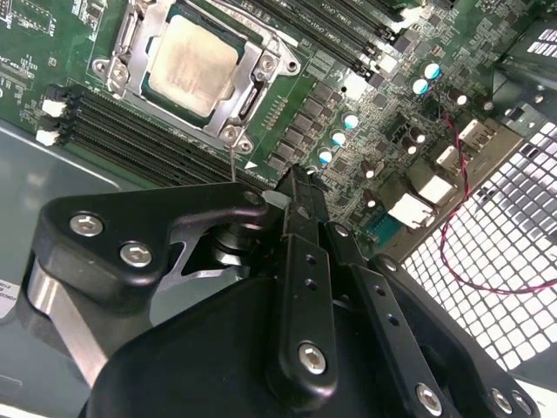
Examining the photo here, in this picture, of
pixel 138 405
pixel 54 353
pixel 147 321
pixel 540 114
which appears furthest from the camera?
pixel 540 114

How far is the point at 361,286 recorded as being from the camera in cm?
9.1

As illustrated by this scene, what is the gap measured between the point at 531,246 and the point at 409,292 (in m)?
0.079

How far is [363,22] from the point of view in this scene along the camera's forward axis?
0.578 ft

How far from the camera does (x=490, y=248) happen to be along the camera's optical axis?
6.35 inches

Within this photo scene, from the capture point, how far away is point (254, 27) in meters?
0.180

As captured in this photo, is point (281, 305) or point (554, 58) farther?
point (554, 58)

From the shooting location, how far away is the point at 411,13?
0.521 ft

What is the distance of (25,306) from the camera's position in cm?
7.6

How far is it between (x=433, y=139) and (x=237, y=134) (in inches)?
4.71

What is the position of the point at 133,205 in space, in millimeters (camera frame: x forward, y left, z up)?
(81, 34, 1)

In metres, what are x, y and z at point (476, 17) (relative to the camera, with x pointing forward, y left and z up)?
(0.176, -0.103, 0.098)

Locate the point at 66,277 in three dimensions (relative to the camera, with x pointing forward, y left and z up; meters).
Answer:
(0.066, 0.041, -0.014)

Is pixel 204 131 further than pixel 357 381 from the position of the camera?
Yes

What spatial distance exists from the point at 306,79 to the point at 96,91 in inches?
4.90

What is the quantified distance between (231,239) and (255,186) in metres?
0.123

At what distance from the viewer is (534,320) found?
13.0 cm

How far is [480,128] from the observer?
7.50 inches

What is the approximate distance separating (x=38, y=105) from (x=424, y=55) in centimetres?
22.8

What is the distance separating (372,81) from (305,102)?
3.9 cm

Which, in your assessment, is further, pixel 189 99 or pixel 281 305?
pixel 189 99

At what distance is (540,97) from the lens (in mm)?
171

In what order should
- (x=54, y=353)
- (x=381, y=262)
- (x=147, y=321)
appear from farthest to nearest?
1. (x=54, y=353)
2. (x=381, y=262)
3. (x=147, y=321)
